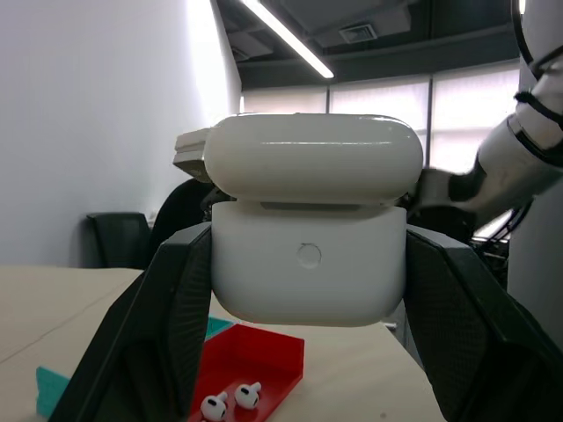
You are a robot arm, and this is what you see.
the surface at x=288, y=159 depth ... 77 millimetres.
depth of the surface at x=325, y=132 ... 78 millimetres.
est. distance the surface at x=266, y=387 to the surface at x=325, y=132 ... 287 millimetres.
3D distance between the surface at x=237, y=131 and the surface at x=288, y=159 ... 14 millimetres.
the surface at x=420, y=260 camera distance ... 84 millimetres.
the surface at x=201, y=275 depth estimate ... 83 millimetres.
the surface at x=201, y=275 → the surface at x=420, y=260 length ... 53 millimetres.
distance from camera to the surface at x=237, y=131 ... 80 millimetres.
